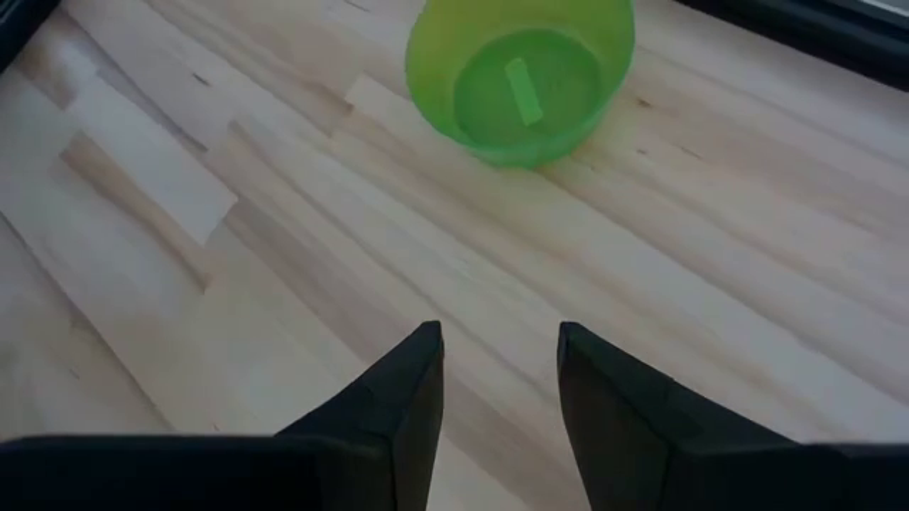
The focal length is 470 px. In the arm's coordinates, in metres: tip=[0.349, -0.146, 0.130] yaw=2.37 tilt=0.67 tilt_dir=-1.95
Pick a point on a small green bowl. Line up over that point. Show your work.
Small green bowl: at (519, 71)
Where the gripper would land: (556, 360)
Error right in the picture ≈ -0.014 m
Error up in the picture ≈ 0.172 m
Picture right, in the arm's axes = (cos(yaw), sin(yaw)) = (cos(2.37), sin(2.37)) = (-0.717, 0.697)
Picture up, in the arm's axes = (-sin(yaw), cos(yaw)) = (-0.697, -0.717)
Move = error right · picture right + error up · picture up = -0.014 · (-0.717, 0.697) + 0.172 · (-0.697, -0.717) = (-0.110, -0.133) m
Goal = tip + move = (0.349, -0.146) + (-0.110, -0.133) = (0.239, -0.279) m
Length of the move = √((-0.110)² + (-0.133)²) = 0.173 m
Lined up before moving (within 0.02 m)? 0.173 ≥ 0.02, so no
